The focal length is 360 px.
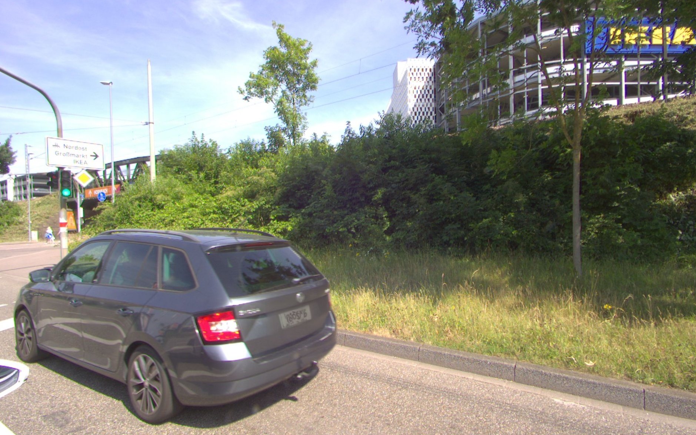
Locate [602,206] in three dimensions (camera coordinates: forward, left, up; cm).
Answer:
(1019, -716, 30)

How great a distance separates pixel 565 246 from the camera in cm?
917

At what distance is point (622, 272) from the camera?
747 centimetres

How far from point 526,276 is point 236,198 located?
34.6 ft

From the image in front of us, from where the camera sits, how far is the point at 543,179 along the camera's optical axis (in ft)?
35.6

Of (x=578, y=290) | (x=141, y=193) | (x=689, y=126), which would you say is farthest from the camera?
(x=141, y=193)

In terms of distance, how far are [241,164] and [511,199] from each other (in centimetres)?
1338

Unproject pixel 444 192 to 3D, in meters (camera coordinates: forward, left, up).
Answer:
(10.41, -2.77, 0.68)

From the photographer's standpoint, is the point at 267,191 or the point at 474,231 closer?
the point at 474,231

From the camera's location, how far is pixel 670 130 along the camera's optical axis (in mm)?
11527

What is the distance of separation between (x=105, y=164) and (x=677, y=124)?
69.1ft

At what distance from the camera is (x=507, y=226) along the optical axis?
30.1ft

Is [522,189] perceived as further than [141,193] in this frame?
No

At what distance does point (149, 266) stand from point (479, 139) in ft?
20.5

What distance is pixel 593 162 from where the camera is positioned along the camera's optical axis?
11.3 m

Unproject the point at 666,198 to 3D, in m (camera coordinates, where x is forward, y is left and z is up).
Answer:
(10.90, -9.58, 0.55)

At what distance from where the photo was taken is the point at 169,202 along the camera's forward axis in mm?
16961

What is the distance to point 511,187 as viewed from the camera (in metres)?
10.4

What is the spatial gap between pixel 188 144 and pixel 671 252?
88.3 feet

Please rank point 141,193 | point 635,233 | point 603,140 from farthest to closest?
1. point 141,193
2. point 603,140
3. point 635,233

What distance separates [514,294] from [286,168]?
10736 mm

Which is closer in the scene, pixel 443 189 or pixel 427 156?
pixel 443 189

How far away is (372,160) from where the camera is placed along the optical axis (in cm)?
1295
